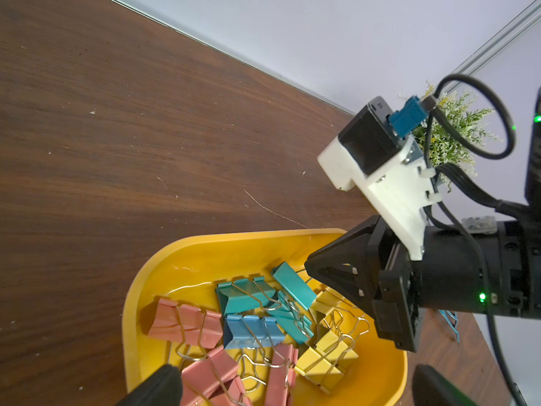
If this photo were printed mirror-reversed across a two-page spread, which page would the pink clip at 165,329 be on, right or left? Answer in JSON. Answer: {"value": "right"}
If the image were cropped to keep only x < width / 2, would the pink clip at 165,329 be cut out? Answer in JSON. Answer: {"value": "no"}
